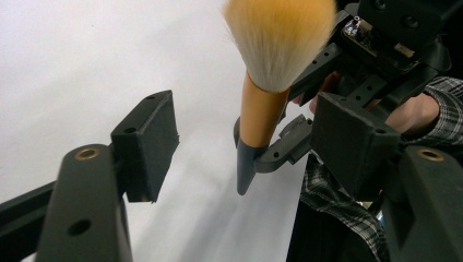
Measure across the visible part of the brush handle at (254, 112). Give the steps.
Real size ~ 2.0 cm
Edges: (241, 108), (278, 121)
Apparent size = sqrt((278 - 241)**2 + (121 - 108)**2) = 39 px
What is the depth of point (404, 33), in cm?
13.5
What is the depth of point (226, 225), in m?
0.209
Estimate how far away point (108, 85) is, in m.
0.224
